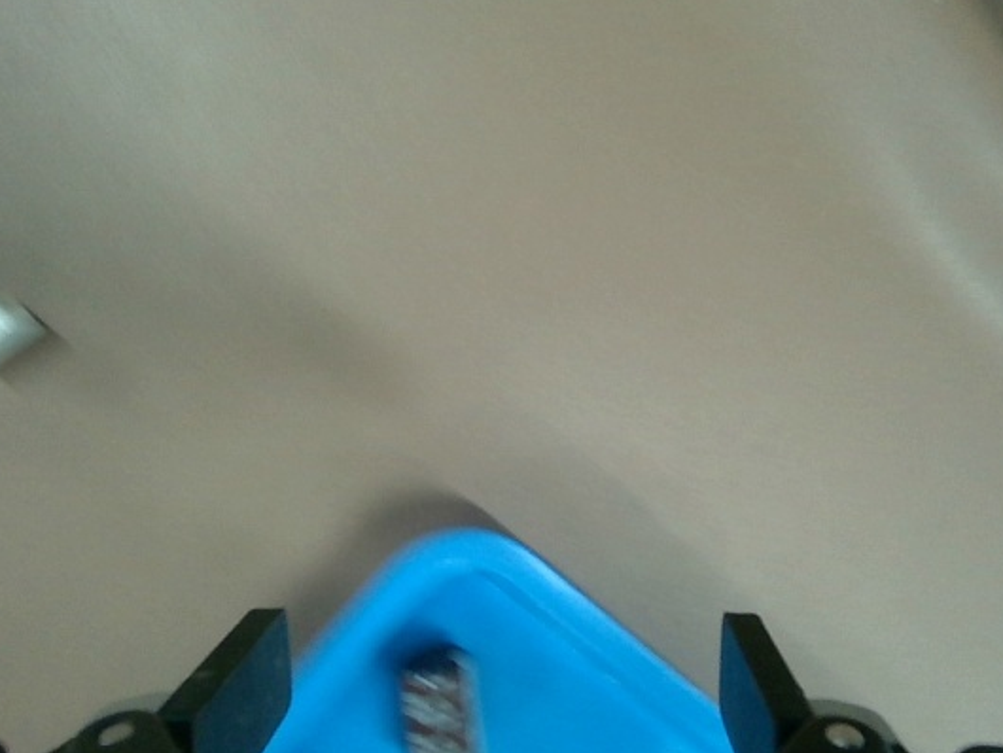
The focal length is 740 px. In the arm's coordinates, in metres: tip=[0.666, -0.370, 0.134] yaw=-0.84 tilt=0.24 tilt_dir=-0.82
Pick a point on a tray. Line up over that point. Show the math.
Tray: at (583, 727)
Spot straight below the gripper: (446, 503)
Error right in the image ~ 0.055 m
Error up in the image ~ -0.105 m
Image right, in the arm's axes = (cos(yaw), sin(yaw)) = (cos(-0.84), sin(-0.84)) = (0.667, -0.745)
Image up, in the arm's axes = (-sin(yaw), cos(yaw)) = (0.745, 0.667)
Move = error right * image right + error up * image up = 0.055 * (0.667, -0.745) + (-0.105) * (0.745, 0.667) = (-0.042, -0.111) m
Target = tip + move = (0.666, -0.370) + (-0.042, -0.111) = (0.624, -0.481) m
Distance to move = sqrt((-0.042)**2 + (-0.111)**2) = 0.119 m
Lined up before the move (within 0.02 m)? 0.119 >= 0.02, so no
